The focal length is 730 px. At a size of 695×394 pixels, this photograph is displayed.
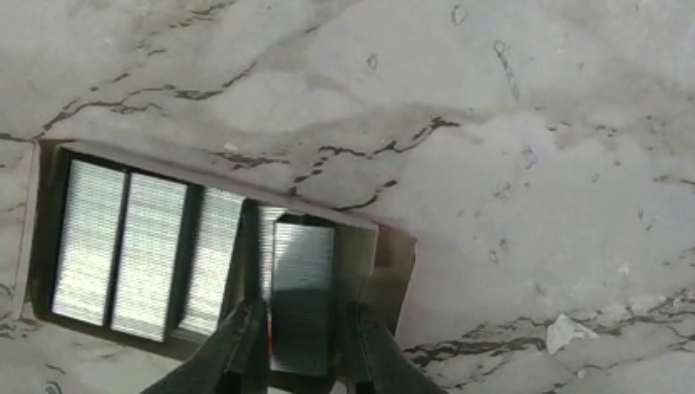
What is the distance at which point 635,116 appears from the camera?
14.2 centimetres

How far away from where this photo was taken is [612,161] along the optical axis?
0.14 m

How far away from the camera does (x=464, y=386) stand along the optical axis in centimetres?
15.9

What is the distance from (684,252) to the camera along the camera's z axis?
14.7 cm

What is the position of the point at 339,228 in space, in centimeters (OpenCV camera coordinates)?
(-0.2, 0.7, 14.8)

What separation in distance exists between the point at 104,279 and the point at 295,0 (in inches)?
2.76

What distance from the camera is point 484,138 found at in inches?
5.76

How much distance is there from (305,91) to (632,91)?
64 mm

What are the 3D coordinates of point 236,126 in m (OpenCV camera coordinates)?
(-0.023, -0.014, 0.151)

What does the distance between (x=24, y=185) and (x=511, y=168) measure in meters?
0.10

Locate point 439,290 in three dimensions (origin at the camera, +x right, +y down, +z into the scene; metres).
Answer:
(0.020, 0.020, 0.155)

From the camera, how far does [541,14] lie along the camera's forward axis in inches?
5.50

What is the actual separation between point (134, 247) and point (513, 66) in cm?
8.5

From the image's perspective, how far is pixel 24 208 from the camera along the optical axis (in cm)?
16.0

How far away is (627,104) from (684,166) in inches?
0.67

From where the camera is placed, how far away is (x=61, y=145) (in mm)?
151

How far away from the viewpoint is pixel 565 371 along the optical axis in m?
0.16

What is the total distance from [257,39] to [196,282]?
0.05 meters
